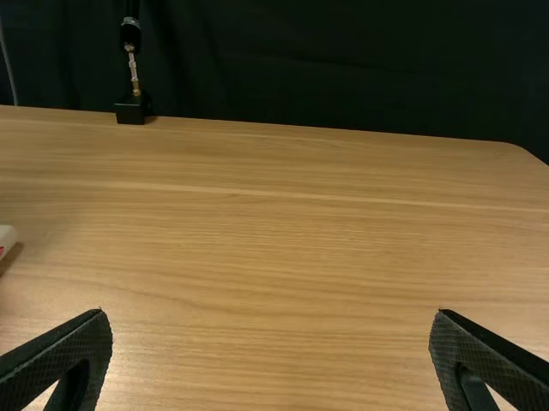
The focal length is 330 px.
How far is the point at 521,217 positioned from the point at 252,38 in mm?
527

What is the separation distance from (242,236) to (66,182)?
23.7cm

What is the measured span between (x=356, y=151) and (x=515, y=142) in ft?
1.311

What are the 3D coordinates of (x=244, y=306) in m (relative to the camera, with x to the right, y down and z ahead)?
(-0.021, 0.083, 0.277)

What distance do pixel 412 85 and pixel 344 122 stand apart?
14.4 centimetres

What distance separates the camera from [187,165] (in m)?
0.463

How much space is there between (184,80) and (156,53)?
0.234ft

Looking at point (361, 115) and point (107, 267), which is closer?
point (107, 267)

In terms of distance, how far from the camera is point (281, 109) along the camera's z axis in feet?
2.265

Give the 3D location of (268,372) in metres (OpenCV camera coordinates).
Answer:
(-0.001, 0.116, 0.233)

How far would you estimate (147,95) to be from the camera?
599 mm

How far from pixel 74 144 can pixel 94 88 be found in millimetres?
249

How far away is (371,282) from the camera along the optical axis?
30.9 centimetres

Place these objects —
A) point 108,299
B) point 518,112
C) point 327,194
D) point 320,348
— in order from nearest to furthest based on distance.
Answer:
point 320,348
point 108,299
point 327,194
point 518,112

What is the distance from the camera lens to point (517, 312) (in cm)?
29.3

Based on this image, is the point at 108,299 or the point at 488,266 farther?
the point at 488,266

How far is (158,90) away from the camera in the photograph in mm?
691

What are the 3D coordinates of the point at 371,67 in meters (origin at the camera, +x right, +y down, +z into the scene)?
(0.195, -0.268, 0.633)

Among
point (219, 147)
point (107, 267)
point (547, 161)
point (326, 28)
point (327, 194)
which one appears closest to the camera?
point (107, 267)

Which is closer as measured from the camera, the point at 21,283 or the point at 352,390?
the point at 352,390

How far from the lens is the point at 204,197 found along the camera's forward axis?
0.402 m

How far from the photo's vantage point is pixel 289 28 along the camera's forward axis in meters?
0.611

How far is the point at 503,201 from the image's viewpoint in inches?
17.66
